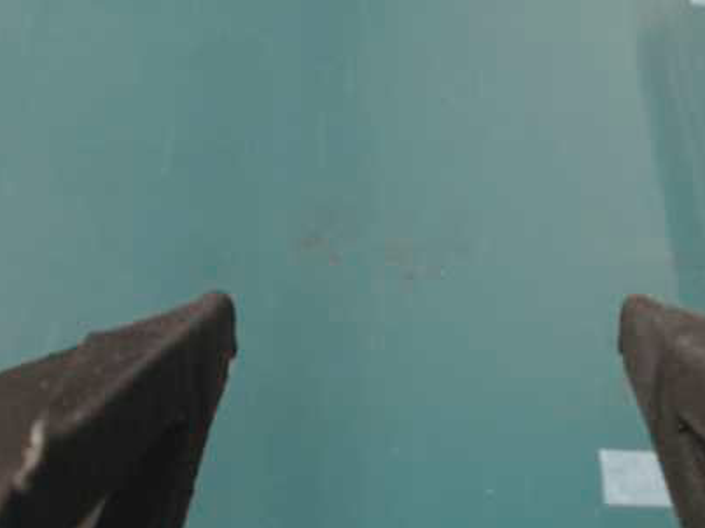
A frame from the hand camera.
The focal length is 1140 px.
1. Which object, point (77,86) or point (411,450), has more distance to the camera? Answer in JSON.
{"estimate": "point (77,86)"}
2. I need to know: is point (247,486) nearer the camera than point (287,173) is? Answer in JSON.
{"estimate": true}
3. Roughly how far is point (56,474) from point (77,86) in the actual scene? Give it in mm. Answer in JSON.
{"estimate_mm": 335}
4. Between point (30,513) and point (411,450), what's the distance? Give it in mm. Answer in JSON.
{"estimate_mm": 249}
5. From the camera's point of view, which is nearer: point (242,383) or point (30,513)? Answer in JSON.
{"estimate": "point (30,513)"}
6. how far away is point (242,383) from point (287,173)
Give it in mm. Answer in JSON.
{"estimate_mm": 87}
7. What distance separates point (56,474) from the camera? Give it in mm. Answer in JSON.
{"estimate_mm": 96}
